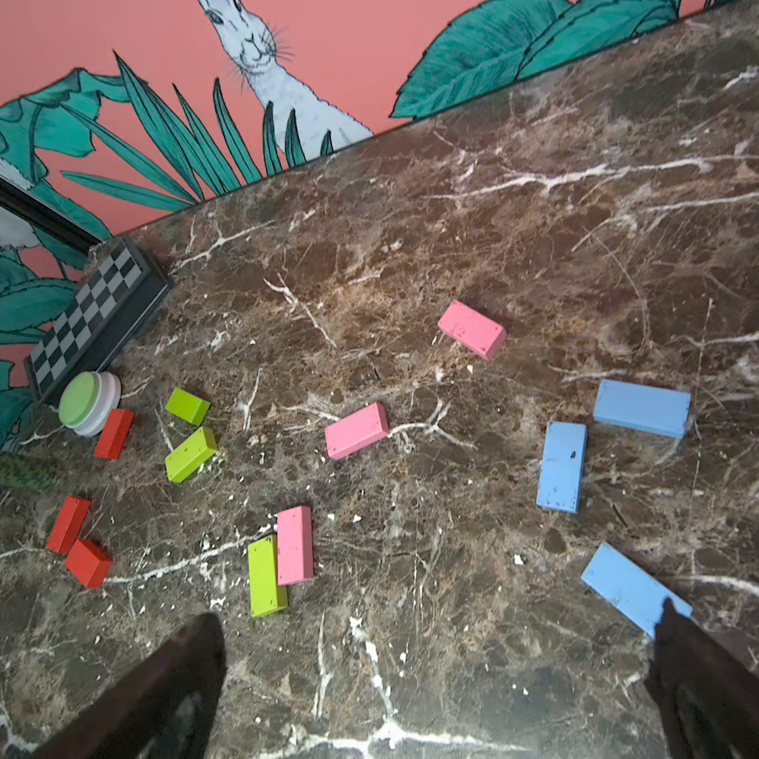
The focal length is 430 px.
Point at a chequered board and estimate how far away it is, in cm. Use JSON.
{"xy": [118, 272], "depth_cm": 62.7}
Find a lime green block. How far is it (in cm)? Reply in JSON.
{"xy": [270, 596], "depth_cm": 37.6}
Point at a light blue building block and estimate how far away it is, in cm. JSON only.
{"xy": [649, 409], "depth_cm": 30.4}
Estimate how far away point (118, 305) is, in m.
0.596
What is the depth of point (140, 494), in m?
0.509
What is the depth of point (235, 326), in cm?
54.1
